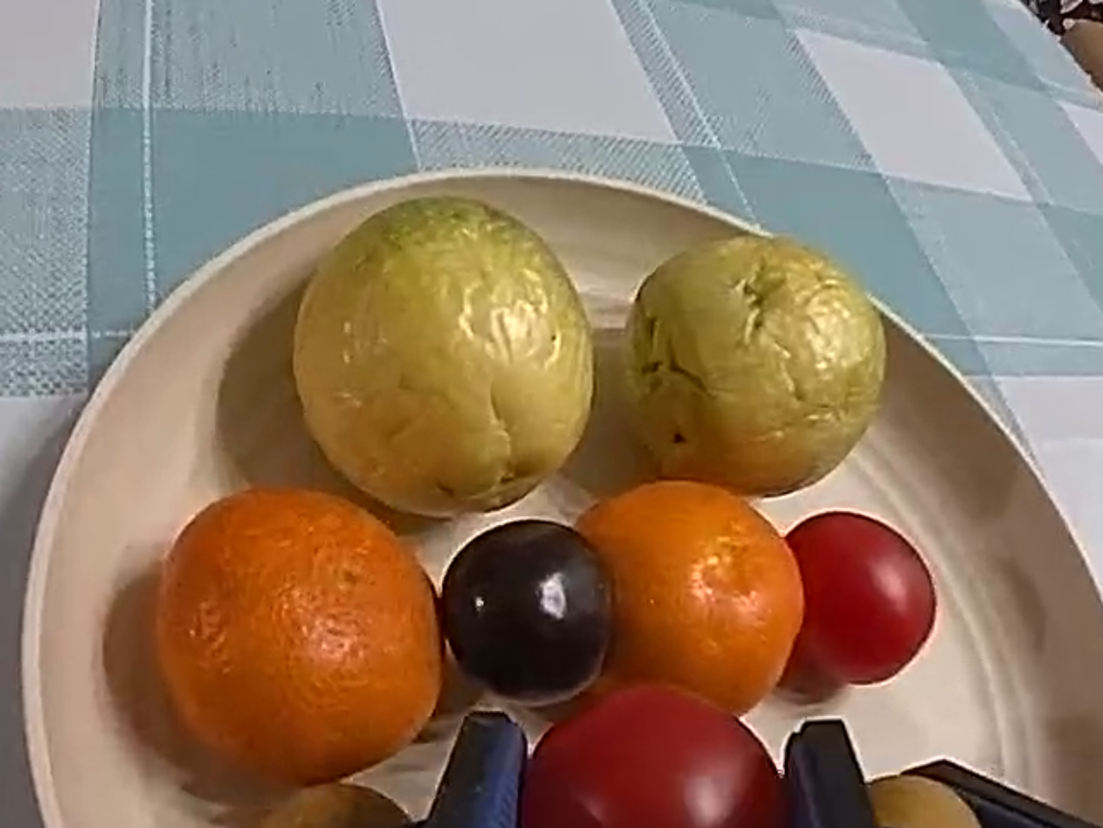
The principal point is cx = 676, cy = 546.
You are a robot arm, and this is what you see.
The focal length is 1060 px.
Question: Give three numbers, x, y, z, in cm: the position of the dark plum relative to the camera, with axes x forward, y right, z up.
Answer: (13.5, -1.7, -1.8)

